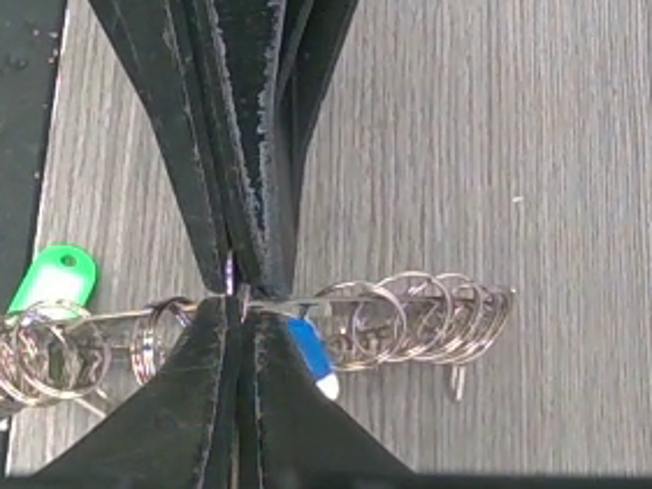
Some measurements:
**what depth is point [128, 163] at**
Approximately 32.6 centimeters

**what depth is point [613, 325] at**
Approximately 33.7 centimeters

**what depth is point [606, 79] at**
Approximately 35.8 centimeters

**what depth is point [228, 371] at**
Approximately 11.1 centimeters

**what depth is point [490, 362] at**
Approximately 32.8 centimeters

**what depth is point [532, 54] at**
Approximately 35.6 centimeters

